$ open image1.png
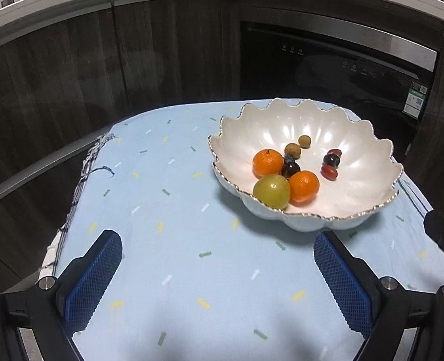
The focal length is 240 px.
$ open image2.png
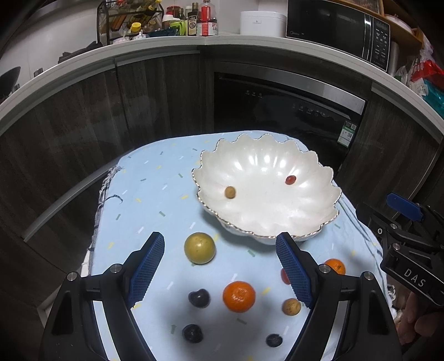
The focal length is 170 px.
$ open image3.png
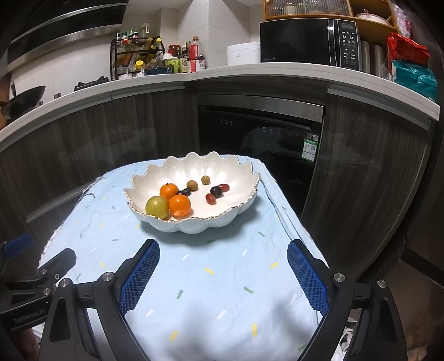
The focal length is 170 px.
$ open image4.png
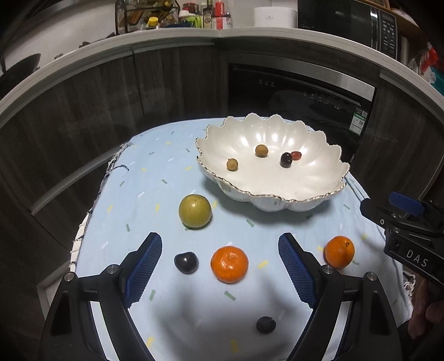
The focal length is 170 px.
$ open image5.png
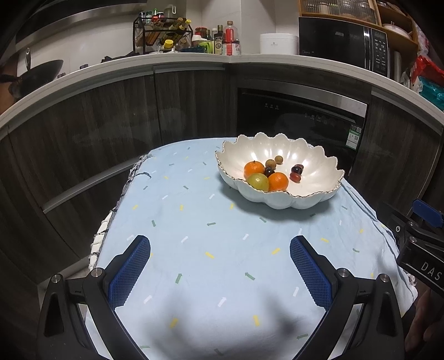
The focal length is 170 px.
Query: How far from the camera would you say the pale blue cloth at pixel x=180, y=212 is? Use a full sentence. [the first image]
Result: Along the camera's viewing axis, the pale blue cloth at pixel x=180, y=212 is 32.8cm out.
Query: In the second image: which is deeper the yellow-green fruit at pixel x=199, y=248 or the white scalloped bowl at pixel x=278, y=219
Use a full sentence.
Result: Of the yellow-green fruit at pixel x=199, y=248 and the white scalloped bowl at pixel x=278, y=219, the more distant from the viewpoint is the white scalloped bowl.
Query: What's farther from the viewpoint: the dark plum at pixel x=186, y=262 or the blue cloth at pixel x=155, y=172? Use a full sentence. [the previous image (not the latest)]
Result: Between the dark plum at pixel x=186, y=262 and the blue cloth at pixel x=155, y=172, the greater distance from the camera belongs to the blue cloth.
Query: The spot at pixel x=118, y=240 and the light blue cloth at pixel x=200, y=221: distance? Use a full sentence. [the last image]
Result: The vector from the spot at pixel x=118, y=240 to the light blue cloth at pixel x=200, y=221 has a length of 15.1cm.
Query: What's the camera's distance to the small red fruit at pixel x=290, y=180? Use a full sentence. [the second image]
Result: The small red fruit at pixel x=290, y=180 appears at a camera distance of 36.2cm.
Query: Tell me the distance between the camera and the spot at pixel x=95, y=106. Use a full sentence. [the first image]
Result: The spot at pixel x=95, y=106 lies at roughly 54.6cm from the camera.
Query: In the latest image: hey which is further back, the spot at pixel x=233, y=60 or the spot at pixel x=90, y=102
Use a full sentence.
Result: Ranking the spot at pixel x=233, y=60 and the spot at pixel x=90, y=102 by depth, the farther comes out as the spot at pixel x=233, y=60.
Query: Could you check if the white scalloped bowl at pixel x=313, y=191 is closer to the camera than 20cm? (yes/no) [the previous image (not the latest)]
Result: No.
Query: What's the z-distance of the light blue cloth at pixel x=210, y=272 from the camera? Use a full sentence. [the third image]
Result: The image puts the light blue cloth at pixel x=210, y=272 at a depth of 23.4cm.
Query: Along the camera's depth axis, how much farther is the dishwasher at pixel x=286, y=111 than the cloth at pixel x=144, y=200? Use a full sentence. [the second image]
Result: Behind the cloth at pixel x=144, y=200, at a greater camera distance, sits the dishwasher at pixel x=286, y=111, by 19.4cm.
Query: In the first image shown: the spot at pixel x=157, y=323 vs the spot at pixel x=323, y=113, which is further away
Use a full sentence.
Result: Comparing the spot at pixel x=157, y=323 with the spot at pixel x=323, y=113, the object at greater depth is the spot at pixel x=323, y=113.
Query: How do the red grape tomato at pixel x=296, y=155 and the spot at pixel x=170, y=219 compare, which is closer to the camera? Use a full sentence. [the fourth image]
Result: Of the red grape tomato at pixel x=296, y=155 and the spot at pixel x=170, y=219, the shallower in depth is the spot at pixel x=170, y=219.
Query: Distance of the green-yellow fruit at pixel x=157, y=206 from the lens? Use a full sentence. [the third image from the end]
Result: The green-yellow fruit at pixel x=157, y=206 appears at a camera distance of 31.1cm.
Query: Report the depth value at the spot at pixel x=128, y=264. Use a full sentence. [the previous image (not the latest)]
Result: The distance from the camera to the spot at pixel x=128, y=264 is 7.3cm.
